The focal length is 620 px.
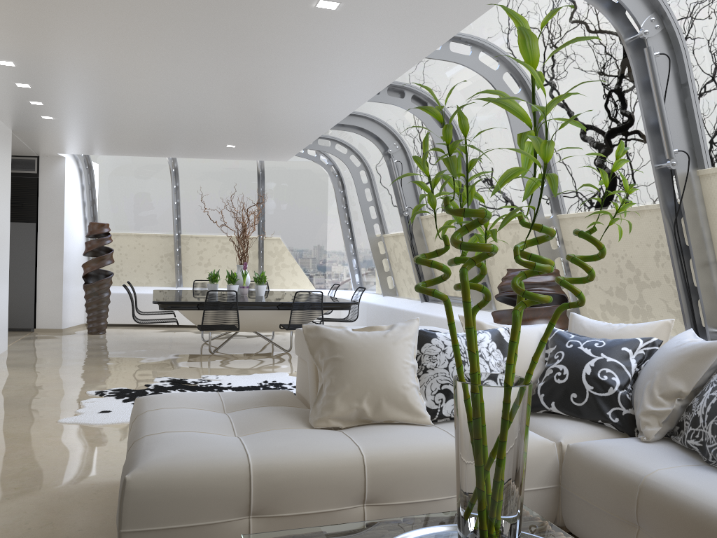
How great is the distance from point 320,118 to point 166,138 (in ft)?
8.49

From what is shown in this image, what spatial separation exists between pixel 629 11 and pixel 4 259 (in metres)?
7.59

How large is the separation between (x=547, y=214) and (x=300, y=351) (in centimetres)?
339

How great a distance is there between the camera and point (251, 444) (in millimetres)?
2553

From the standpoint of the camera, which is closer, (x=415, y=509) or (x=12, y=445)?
(x=415, y=509)

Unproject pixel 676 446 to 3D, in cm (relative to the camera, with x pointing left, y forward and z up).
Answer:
(-135, 263, -75)

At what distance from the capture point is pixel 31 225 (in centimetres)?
1024

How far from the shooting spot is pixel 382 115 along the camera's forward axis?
8.16 m

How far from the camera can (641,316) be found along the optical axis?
5.09 metres

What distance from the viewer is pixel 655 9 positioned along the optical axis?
410 centimetres

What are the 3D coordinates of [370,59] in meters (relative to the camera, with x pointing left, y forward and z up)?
(-0.10, 5.06, 1.70)

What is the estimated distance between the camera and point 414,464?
8.40 feet

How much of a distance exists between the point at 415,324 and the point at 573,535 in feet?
3.99

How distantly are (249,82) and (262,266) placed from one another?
6420 millimetres

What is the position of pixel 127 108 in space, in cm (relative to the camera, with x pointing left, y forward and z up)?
(256, 686, 177)

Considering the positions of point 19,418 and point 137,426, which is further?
point 19,418

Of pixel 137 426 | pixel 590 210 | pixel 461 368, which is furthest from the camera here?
pixel 590 210

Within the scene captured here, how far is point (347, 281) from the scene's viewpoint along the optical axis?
477 inches

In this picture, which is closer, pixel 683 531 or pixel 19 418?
pixel 683 531

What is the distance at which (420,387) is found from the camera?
3.07 meters

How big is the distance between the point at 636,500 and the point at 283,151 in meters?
7.75

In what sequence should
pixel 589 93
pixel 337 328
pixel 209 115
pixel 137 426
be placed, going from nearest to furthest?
pixel 137 426 → pixel 337 328 → pixel 589 93 → pixel 209 115

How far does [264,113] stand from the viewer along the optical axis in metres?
6.97
